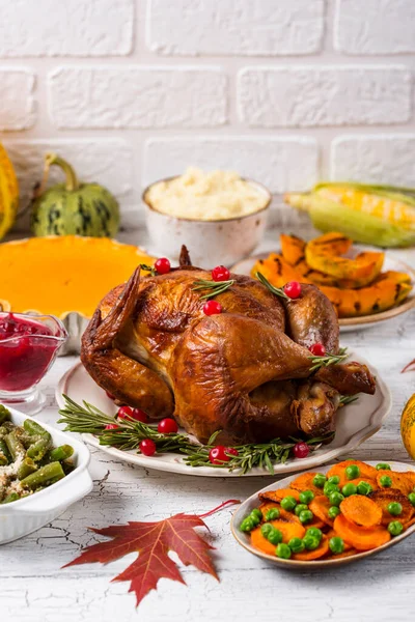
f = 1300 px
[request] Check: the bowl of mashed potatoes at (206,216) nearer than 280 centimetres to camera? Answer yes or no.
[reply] Yes
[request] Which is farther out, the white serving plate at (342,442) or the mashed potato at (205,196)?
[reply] The mashed potato
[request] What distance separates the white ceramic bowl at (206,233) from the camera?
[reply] 1471 millimetres
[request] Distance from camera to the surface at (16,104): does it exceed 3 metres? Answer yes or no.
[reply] No
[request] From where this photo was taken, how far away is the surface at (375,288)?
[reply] 1408 millimetres
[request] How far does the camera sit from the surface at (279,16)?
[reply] 1564 millimetres
